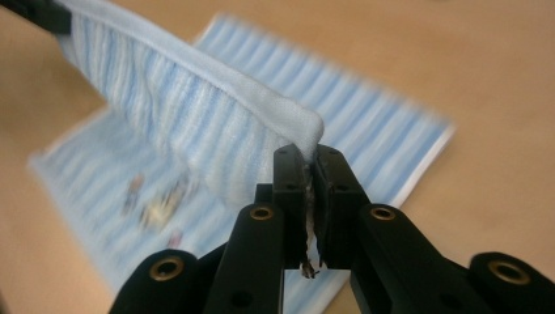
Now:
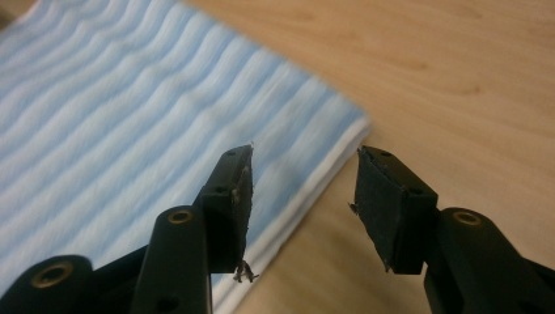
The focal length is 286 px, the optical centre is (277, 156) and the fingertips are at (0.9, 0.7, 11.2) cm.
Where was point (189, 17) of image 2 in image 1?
[305, 60]
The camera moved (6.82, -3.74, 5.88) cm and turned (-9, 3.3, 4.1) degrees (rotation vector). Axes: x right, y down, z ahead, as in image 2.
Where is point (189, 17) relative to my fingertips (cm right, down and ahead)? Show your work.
Match in image 1: (305, 60)
Lens distortion: small
With the camera's turn undone = (305, 60) rotated by (9, -3.3, -4.1) degrees = (281, 6)
Disparity in x = 281 - 189 = 92 px
Pixels from centre = 281 - 277 = 4 px
Depth = (focal length × move right - pixels from centre × move ahead) / disparity = (286 × 6.82 - 4 × 5.88) / 92 = (1950.52 - 23.52) / 92 = 1927 / 92 = 20.9 cm
Right of the camera = (x - centre x) × depth / focal length = (189 - 277) × 20.9 / 286 = -6.4 cm
Down from the camera = (y - centre y) × depth / focal length = (17 - 156) × 20.9 / 286 = -10.2 cm
From the fingertips = (right, down, depth) - fingertips = (-6.4, -10.2, 20.9) - (0.9, 0.7, 11.2) = (-7.3, -10.9, 9.7) cm
Between the fingers? no
